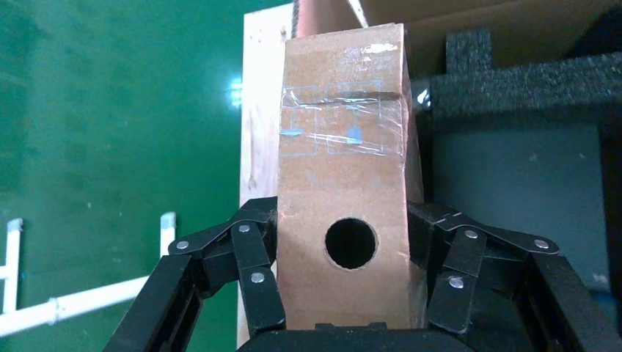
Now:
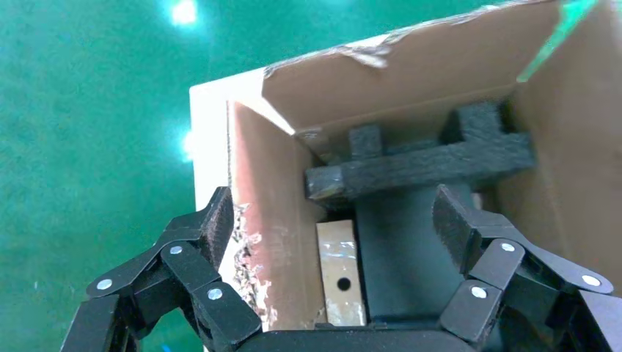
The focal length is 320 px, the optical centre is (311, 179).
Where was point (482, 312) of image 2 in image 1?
on the gripper
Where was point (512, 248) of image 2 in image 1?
on the gripper
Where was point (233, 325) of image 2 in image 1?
on the gripper
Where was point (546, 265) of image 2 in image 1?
on the gripper
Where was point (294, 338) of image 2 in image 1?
on the gripper
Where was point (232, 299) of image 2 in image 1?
on the gripper
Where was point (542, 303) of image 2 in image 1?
on the gripper
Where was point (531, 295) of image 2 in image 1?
on the gripper
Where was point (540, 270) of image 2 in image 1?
on the gripper
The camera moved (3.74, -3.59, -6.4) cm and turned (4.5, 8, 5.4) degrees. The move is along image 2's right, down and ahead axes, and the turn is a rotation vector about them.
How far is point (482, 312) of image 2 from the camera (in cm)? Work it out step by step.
In image 1: it moves with the camera, so can't triangulate
Estimated depth ≈ 7.8 cm
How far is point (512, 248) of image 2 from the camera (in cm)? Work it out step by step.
In image 1: it moves with the camera, so can't triangulate
Estimated depth ≈ 10.3 cm
